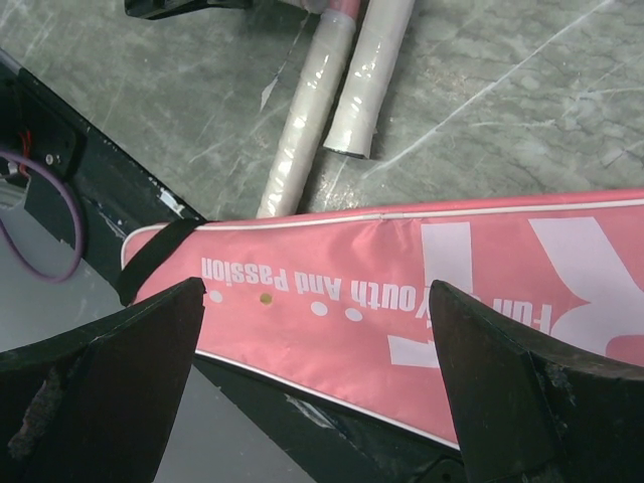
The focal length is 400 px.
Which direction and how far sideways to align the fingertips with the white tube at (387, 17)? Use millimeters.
It's 39 mm right.

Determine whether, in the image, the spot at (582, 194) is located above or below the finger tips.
In the image, the spot at (582, 194) is above the finger tips.

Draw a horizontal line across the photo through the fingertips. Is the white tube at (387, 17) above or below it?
The white tube at (387, 17) appears above the fingertips in the photo.

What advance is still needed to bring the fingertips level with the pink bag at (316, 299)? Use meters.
0.056 m.

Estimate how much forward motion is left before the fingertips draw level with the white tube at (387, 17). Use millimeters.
Still 170 mm.

